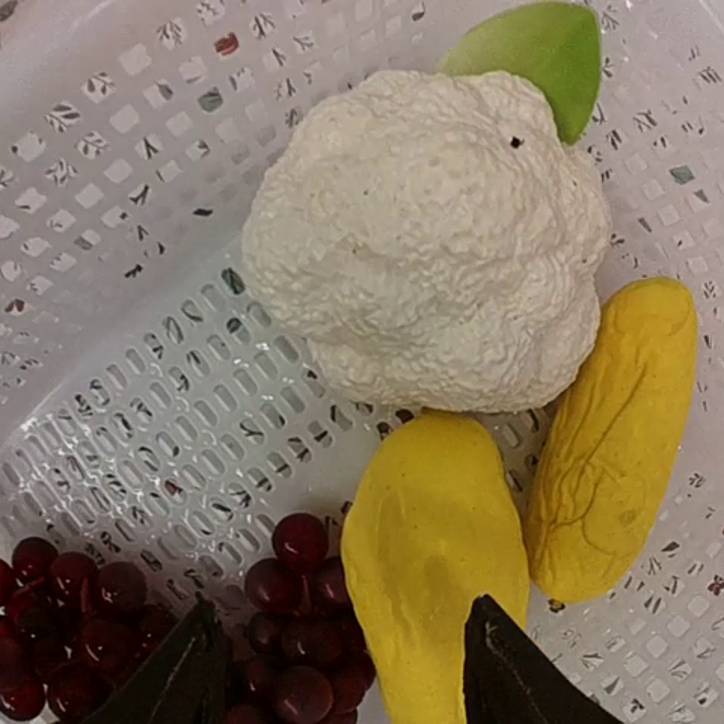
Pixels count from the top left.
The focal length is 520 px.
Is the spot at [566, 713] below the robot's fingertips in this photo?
yes

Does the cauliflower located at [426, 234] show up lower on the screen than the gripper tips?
no

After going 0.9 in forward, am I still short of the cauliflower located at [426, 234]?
yes

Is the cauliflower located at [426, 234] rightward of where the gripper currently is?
yes

